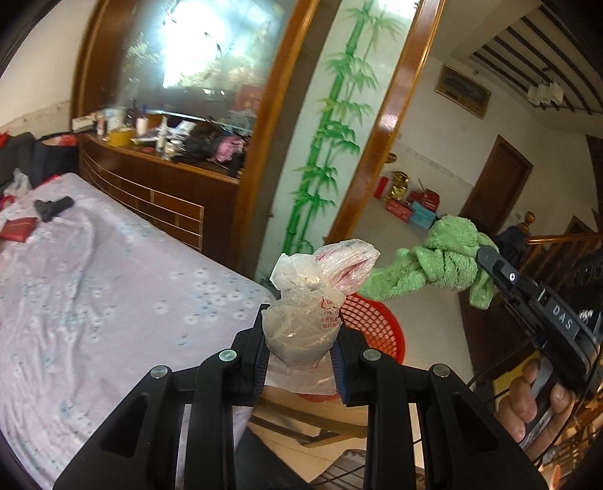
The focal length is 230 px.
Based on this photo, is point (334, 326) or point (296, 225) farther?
point (296, 225)

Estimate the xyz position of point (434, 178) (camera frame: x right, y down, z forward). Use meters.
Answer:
(2.274, -1.230, 3.311)

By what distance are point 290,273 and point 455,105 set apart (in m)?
4.258

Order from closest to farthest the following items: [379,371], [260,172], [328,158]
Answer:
1. [379,371]
2. [260,172]
3. [328,158]

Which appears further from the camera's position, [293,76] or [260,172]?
[260,172]

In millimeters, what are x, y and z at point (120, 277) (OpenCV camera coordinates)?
(-317, 45, 319)

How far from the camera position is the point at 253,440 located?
0.332m

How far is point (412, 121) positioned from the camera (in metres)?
3.027

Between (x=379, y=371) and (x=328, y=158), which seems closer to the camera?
(x=379, y=371)

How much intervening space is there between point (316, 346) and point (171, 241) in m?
0.444

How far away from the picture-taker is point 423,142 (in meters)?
3.114

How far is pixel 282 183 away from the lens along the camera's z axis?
2.182 ft

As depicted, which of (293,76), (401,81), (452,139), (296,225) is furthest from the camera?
(452,139)

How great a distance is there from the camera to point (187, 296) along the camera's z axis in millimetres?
345

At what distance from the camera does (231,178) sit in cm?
55.0

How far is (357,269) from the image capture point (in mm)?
126

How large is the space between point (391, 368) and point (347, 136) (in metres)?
0.586

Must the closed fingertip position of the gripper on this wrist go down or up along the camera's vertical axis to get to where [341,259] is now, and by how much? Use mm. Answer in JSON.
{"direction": "up", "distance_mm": 31}

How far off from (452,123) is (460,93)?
1.916ft

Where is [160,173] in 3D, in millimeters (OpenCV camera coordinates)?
(-418, -233, 574)

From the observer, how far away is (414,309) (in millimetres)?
1729

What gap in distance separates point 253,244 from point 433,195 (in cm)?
350.5

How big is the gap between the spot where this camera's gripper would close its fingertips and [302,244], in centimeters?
62.2

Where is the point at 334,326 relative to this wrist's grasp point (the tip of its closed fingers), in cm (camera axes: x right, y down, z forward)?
(1.5, -0.3, -3.6)

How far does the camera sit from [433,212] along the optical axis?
3236 millimetres

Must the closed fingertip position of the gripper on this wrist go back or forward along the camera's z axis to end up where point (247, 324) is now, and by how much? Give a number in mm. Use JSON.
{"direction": "forward", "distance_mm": 213}

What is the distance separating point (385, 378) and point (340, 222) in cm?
46.8
